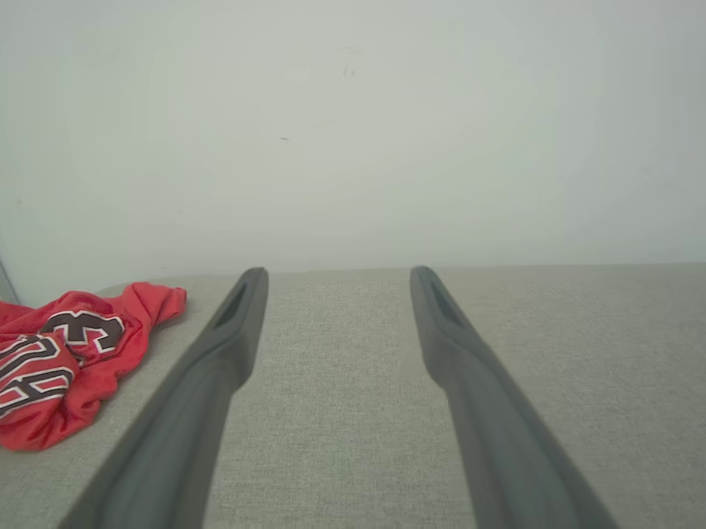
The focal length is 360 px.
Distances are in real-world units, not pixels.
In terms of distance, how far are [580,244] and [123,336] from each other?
0.714 metres

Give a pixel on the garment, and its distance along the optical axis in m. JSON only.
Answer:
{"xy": [23, 367], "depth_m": 0.258}

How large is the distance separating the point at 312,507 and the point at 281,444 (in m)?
0.048

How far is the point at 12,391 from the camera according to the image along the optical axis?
0.815 feet

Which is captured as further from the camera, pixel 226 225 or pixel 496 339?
pixel 226 225

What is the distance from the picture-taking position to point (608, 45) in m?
0.509

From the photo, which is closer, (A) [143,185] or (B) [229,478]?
(B) [229,478]

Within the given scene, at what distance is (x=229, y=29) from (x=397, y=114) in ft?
0.923

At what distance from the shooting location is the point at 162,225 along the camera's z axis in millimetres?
657

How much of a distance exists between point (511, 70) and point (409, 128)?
173mm

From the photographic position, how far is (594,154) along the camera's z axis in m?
0.579

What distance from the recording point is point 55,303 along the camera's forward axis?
1.082 ft

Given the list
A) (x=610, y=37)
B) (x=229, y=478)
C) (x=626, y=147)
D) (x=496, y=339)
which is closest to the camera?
(x=229, y=478)

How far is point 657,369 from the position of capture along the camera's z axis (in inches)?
11.55

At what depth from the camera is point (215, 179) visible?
0.614 meters

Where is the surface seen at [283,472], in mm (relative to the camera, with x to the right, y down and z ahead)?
(-45, 135, 233)

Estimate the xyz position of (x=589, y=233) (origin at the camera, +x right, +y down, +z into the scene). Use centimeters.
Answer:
(42.5, -5.6, 63.8)

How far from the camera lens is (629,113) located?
54.9 centimetres
